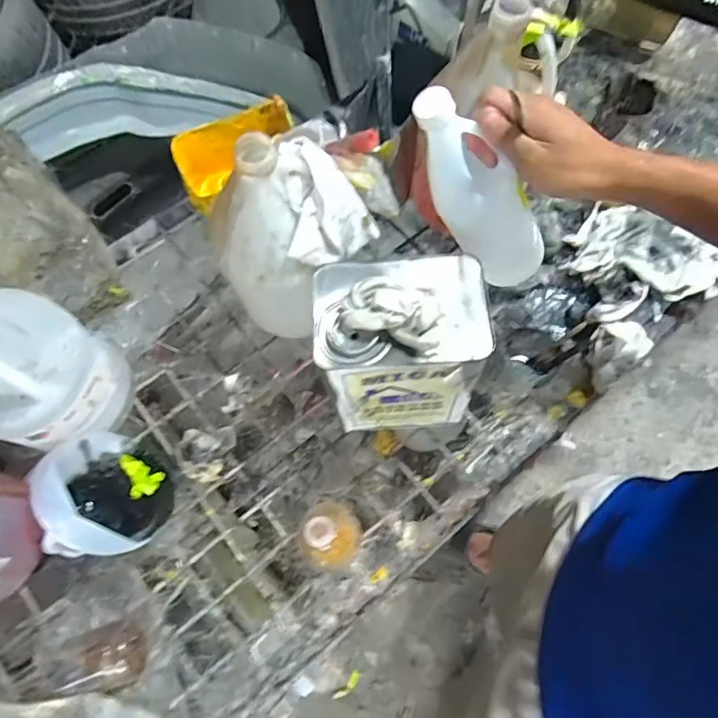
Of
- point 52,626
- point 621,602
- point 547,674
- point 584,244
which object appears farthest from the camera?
point 584,244

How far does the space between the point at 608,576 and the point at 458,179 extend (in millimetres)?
377

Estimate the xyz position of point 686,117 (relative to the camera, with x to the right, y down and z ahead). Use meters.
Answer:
(0.528, -0.389, 0.809)

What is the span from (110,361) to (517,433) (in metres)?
0.506

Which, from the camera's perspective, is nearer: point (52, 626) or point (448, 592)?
point (52, 626)

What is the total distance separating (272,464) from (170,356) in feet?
0.683

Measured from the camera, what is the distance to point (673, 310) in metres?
0.673

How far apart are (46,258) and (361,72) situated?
1.090 m

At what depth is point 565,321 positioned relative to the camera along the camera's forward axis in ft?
2.216

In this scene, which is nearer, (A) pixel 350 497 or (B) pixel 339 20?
(A) pixel 350 497

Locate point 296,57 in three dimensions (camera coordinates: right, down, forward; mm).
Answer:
(-161, -773, 1286)

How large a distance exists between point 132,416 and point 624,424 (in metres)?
1.219

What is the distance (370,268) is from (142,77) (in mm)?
923

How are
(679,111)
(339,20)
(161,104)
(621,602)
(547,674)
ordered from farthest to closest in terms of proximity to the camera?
(339,20) → (161,104) → (679,111) → (547,674) → (621,602)

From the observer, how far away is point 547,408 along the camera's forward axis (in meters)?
0.657

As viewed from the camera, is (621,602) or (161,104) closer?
(621,602)

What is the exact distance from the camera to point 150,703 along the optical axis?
0.553 metres

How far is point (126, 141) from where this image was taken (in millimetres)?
1221

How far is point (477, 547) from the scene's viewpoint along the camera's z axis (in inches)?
47.52

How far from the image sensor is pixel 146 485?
0.607m

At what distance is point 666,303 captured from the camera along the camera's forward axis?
653mm

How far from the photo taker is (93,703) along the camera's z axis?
1.706 feet

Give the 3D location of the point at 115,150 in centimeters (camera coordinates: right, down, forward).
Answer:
(-59.9, -51.1, 123.2)
